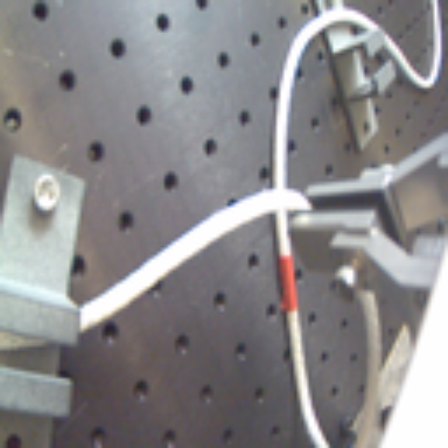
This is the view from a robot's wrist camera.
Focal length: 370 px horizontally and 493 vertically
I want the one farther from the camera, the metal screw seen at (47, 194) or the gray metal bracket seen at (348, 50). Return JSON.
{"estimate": "gray metal bracket"}
